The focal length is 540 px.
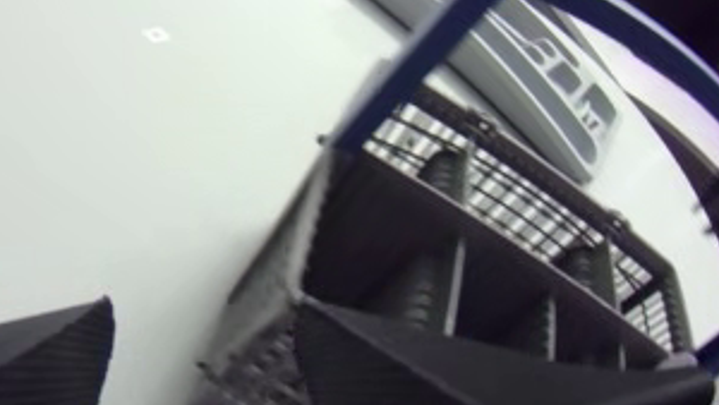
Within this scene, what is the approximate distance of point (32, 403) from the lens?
2.39 inches

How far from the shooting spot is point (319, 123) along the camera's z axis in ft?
1.304

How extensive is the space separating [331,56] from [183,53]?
0.144m

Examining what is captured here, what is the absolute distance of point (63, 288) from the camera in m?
0.221

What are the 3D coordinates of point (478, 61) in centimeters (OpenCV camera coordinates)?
(12.9, -14.3, 54.7)

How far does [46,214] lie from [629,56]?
1.379 metres

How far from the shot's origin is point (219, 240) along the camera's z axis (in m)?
0.286

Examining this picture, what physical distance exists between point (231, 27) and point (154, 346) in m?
0.286

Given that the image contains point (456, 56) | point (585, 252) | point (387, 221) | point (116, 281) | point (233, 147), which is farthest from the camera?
point (456, 56)

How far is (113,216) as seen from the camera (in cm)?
26.0

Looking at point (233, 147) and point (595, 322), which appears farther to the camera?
point (233, 147)

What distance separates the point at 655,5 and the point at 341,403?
4.882 feet

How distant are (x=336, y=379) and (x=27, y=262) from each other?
0.200 metres

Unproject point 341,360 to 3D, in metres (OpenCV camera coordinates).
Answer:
(-0.002, 0.025, 0.084)

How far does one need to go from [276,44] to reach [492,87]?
0.784 ft

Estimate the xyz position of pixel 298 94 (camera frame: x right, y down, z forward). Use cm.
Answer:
(-4.5, -8.2, 40.6)

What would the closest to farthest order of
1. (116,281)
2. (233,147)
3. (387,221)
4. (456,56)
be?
(387,221), (116,281), (233,147), (456,56)

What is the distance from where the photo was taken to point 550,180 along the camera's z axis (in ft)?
0.925

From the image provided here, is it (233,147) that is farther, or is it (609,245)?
(233,147)

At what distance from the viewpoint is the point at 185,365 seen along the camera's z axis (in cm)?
23.3

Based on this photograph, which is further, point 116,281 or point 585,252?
point 585,252

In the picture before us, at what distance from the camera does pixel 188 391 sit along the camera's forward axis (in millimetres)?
226

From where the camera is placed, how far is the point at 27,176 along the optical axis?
0.802 ft
